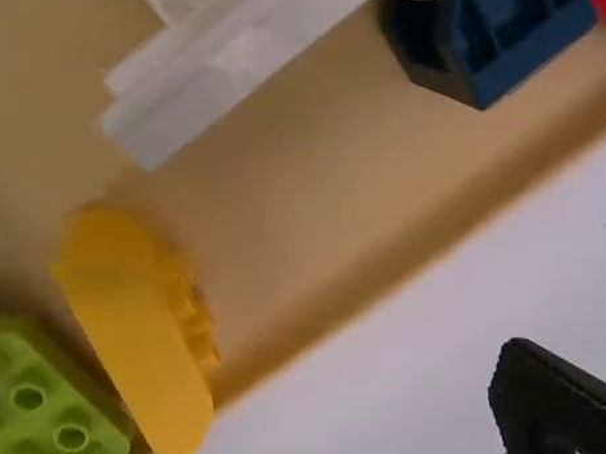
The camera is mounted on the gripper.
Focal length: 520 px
After going 6 centimetres forward, am I still short of the yellow block near 126,283?
a. Yes
b. No
b.
Across and up/down, how far is the lime green block near 59,437 from where the TCP is pointing?
a. right 5.0 centimetres, down 5.0 centimetres
b. left 5.0 centimetres, up 5.0 centimetres
c. right 5.0 centimetres, up 5.0 centimetres
d. left 5.0 centimetres, down 5.0 centimetres
d.
Forward gap along the tool axis between gripper tips and the lime green block near 59,437?
a. 3.7 centimetres
b. 2.4 centimetres
b.
aim check on the yellow block near 126,283, tolerance 1 centimetre
a. No
b. Yes
a.
